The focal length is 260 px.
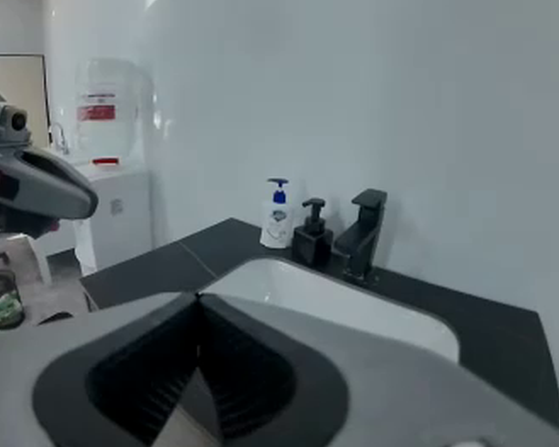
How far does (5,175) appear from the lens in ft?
0.390

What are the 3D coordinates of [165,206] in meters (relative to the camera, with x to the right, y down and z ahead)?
(-0.439, -0.055, 0.939)

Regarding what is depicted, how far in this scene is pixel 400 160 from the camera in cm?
51.3

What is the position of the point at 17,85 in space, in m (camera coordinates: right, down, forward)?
(-2.392, -1.202, 1.334)

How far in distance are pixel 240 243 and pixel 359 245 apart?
0.970ft

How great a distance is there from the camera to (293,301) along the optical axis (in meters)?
0.592

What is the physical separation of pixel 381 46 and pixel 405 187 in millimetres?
282

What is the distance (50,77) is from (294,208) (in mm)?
2398

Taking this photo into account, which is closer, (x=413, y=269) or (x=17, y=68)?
(x=413, y=269)

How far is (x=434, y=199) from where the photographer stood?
50.7 centimetres

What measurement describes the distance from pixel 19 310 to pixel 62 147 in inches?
45.57

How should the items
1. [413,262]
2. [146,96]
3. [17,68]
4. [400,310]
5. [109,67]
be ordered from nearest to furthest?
[400,310], [413,262], [109,67], [146,96], [17,68]

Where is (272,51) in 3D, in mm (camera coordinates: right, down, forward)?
(5, -407, 539)

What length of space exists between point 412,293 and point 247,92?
59.3 cm

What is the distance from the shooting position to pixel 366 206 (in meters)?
0.462

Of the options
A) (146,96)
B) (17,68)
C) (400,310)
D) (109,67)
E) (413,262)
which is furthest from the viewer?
(17,68)

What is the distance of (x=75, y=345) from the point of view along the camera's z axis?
5.8 cm

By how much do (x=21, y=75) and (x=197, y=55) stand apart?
2395 mm

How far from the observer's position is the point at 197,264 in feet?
1.772

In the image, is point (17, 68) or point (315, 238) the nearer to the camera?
point (315, 238)

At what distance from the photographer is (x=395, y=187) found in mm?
536

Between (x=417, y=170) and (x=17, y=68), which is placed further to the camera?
(x=17, y=68)

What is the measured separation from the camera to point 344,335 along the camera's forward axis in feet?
0.277
